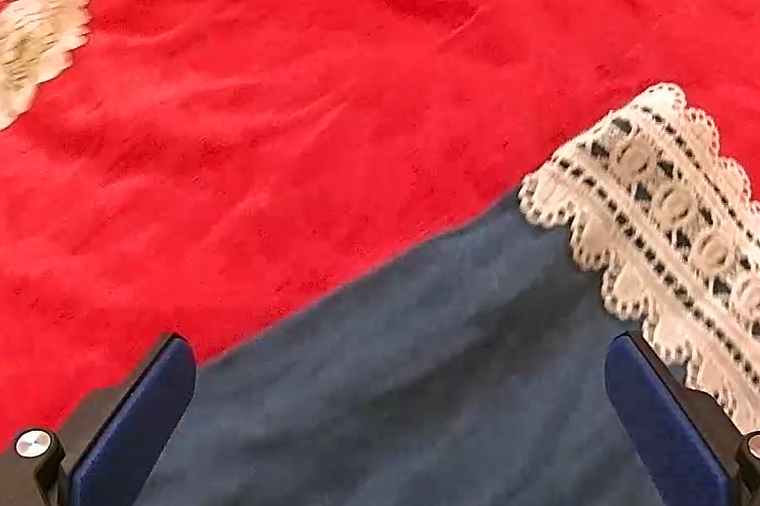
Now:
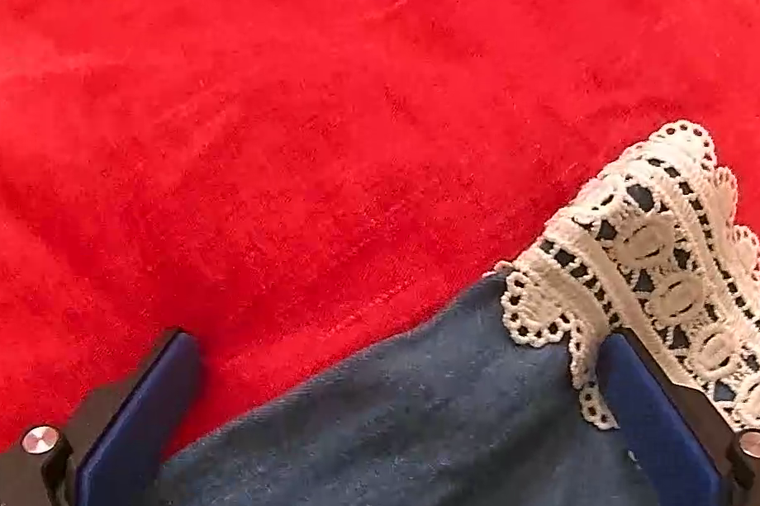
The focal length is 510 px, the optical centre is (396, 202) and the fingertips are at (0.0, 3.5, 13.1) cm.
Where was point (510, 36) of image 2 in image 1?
[541, 49]
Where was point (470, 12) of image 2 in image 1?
[510, 34]
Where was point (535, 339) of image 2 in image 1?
[546, 221]
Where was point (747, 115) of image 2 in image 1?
[734, 85]
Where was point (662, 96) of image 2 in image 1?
[658, 77]
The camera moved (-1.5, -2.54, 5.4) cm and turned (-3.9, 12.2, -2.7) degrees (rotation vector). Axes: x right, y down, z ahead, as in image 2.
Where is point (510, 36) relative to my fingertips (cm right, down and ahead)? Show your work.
Same point in image 1: (541, 49)
Lens distortion: small
Corrected for the turn = (541, 49) rotated by (3.9, -12.2, 2.7) degrees = (438, 21)
Disparity in x = 438 − 510 = -72 px
Pixels from centre = 438 − 396 = 42 px
Depth = (focal length × move right − pixels from centre × move ahead) / disparity = (510 × (-1.5) − 42 × 5.4) / (-72) = (-765 − 226.8) / (-72) = -991.8 / (-72) = 13.8 cm
Right of the camera ≈ 3.3 cm
Down from the camera ≈ -4.8 cm
Offset = (right, down, depth) − fingertips = (3.3, -4.8, 13.8) − (0.0, 3.5, 13.1) = (3.3, -8.3, 0.7) cm
Between the fingers? no
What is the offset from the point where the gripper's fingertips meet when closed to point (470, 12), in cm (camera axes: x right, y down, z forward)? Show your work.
Same point in image 1: (510, 34)
Lens distortion: small
Corrected for the turn = (510, 34) rotated by (3.9, -12.2, 2.7) degrees = (409, 3)
Disparity in x = 409 − 470 = -61 px
Pixels from centre = 409 − 396 = 13 px
Depth = (focal length × move right − pixels from centre × move ahead) / disparity = (510 × (-1.5) − 13 × 5.4) / (-61) = (-765 − 70.2) / (-61) = -835.2 / (-61) = 13.7 cm
Right of the camera ≈ 2.1 cm
Down from the camera ≈ -5.4 cm
Offset = (right, down, depth) − fingertips = (2.1, -5.4, 13.7) − (0.0, 3.5, 13.1) = (2.1, -8.9, 0.6) cm
Between the fingers? no
